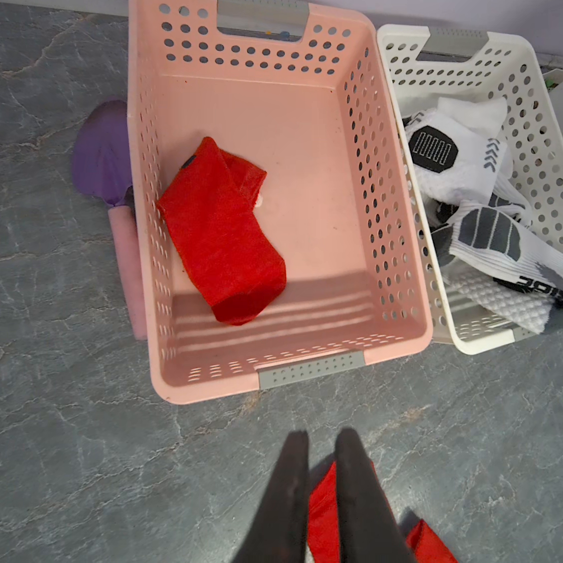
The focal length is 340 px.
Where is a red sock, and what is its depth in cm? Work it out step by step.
Position in the image: (233, 265)
Edge pixels: (195, 153), (263, 308)
Size in the image = √((263 - 195)² + (308 - 153)²) = 169 px
Real size ≈ 14.4 cm
Depth = focal length × real size / size in the image = 340 × 14.4 / 169 = 29.0 cm
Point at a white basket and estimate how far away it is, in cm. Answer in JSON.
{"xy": [492, 66], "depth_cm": 40.3}
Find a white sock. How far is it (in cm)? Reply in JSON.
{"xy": [492, 242], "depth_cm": 30.1}
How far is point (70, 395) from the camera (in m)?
0.262
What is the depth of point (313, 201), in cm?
35.3
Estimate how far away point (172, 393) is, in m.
0.209
